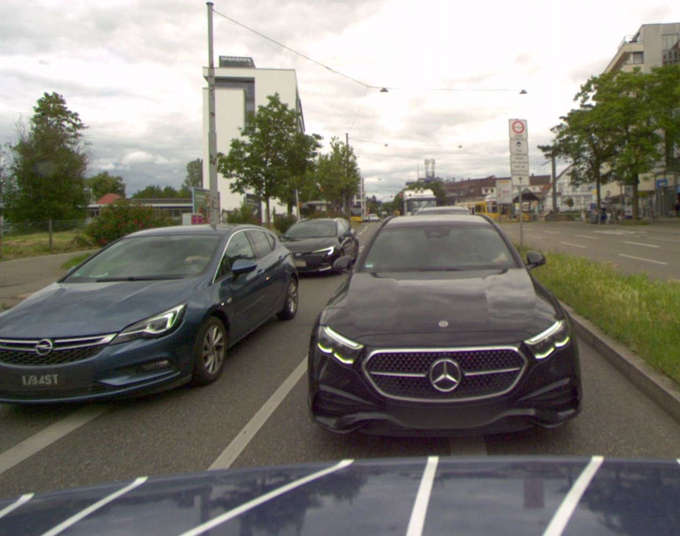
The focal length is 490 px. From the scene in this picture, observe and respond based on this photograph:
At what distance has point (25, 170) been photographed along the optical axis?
170 feet

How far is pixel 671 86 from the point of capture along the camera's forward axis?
30737 mm

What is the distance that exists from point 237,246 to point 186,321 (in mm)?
1659

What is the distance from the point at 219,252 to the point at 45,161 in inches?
2236

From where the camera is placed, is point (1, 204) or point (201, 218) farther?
point (1, 204)

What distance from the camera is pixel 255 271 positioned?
634 cm

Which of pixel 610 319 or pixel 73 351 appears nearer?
pixel 73 351

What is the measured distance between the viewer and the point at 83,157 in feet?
178

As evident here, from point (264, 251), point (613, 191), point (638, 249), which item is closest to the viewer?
point (264, 251)

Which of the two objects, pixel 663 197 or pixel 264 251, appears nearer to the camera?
pixel 264 251

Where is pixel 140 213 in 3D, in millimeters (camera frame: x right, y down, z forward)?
(-6071, -1844, 16954)

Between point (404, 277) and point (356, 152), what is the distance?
169 feet

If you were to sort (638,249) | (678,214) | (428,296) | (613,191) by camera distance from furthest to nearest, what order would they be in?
(613,191) > (678,214) > (638,249) > (428,296)

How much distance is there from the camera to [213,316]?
16.5 feet

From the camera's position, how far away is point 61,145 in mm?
58927

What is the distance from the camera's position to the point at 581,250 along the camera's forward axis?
57.6ft

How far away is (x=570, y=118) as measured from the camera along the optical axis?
3954cm

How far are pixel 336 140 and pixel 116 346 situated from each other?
54.5m

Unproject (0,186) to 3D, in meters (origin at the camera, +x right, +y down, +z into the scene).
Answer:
(-30.43, -8.01, 51.64)

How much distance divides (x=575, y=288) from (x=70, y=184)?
54.8 m

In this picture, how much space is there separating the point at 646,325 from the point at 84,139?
65.4m

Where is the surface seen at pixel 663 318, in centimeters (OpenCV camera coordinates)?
(365, 59, 497)

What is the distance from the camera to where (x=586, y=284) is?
7.26 meters
